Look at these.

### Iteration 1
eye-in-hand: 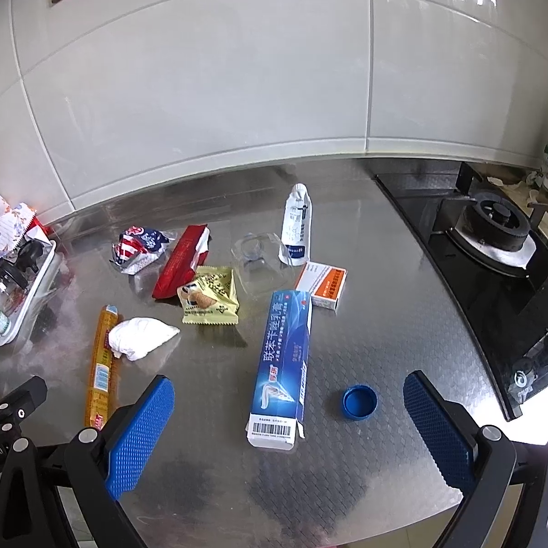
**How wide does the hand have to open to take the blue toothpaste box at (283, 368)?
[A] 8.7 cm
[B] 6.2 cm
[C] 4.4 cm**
C


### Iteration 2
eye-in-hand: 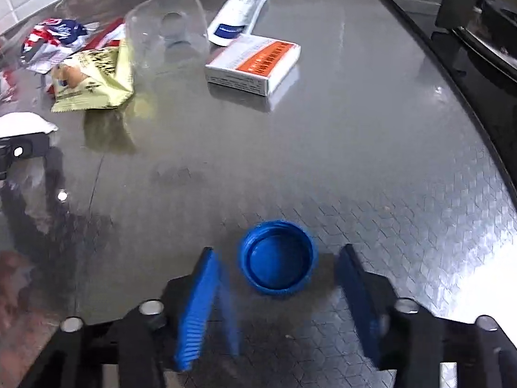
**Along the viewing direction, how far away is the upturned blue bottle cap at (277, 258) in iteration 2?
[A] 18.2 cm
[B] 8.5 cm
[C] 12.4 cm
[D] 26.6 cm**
C

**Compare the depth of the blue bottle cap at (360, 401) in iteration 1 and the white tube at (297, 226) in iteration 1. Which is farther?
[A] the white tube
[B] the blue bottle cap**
A

